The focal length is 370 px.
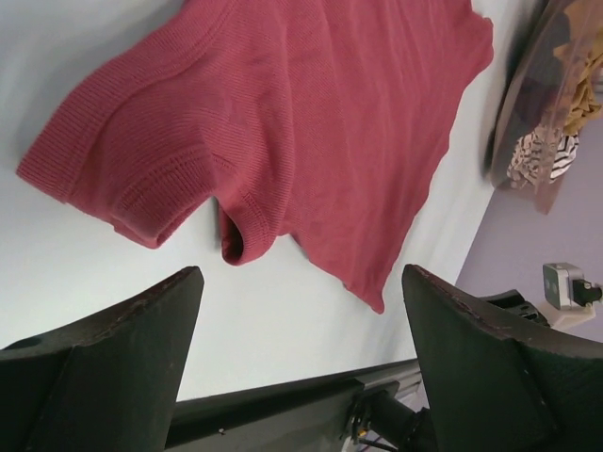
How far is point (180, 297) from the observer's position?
122 mm

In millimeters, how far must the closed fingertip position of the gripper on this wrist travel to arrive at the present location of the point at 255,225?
88

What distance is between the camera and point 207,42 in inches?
6.83

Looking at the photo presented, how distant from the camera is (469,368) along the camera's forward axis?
0.292 feet

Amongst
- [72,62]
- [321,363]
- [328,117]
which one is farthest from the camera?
[321,363]

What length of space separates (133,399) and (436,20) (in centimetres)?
40.0

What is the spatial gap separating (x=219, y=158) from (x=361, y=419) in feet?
1.669

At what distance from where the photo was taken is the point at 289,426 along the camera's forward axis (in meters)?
0.405

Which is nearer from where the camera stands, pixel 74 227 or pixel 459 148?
pixel 74 227

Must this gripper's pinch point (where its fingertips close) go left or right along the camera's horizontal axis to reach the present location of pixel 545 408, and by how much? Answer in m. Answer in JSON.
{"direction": "right", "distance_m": 0.043}

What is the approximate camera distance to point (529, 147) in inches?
28.81

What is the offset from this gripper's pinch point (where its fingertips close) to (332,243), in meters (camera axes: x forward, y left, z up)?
(0.197, -0.028, 0.000)

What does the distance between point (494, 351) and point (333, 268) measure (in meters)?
0.289

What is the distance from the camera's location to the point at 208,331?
26.3 centimetres

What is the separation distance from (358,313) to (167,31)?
1.248 feet

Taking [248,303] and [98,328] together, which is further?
[248,303]

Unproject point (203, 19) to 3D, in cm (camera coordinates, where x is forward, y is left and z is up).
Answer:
(17.0, 4.6, 9.5)

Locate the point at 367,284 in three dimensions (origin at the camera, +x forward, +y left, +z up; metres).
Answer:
(0.444, -0.077, -0.073)

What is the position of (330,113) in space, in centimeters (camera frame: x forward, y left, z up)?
(27.4, -1.9, 8.3)

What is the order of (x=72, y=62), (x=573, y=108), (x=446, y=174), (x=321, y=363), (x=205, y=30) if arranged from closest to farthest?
(x=72, y=62) → (x=205, y=30) → (x=321, y=363) → (x=446, y=174) → (x=573, y=108)

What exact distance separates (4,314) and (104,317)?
108 millimetres

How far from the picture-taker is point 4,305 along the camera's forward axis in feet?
0.517

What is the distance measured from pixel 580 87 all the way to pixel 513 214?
281 millimetres

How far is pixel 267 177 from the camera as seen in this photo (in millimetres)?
231

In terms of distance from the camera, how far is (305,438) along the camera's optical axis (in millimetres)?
450

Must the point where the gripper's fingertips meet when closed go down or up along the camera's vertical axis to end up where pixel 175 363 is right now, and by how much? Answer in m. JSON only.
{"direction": "down", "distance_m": 0.027}
